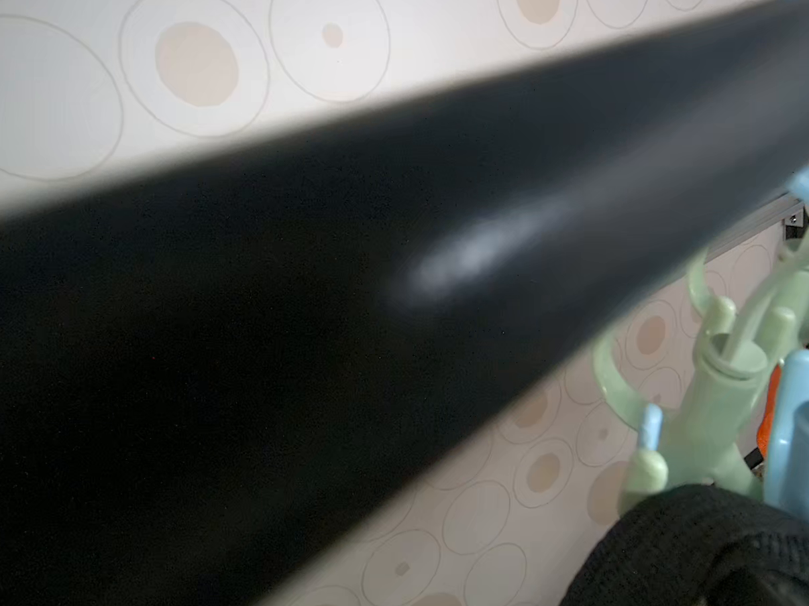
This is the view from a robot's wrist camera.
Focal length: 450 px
In which direction and by how much should the end effector translate sideways to align with the strap @ (704, 550)? 4.6 centimeters to the right.
